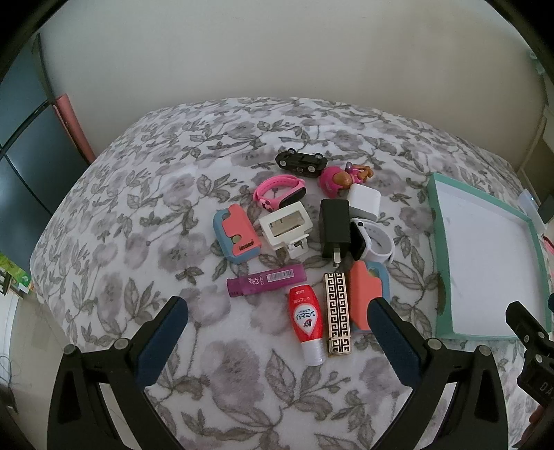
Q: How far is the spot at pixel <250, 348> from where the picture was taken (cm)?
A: 18.5 cm
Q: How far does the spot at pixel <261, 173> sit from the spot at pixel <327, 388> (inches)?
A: 11.6 in
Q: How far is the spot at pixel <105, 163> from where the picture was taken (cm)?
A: 44.4 cm
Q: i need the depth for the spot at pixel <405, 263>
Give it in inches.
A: 8.5 in
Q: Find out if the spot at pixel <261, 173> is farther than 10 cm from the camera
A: yes
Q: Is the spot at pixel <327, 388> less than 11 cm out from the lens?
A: no
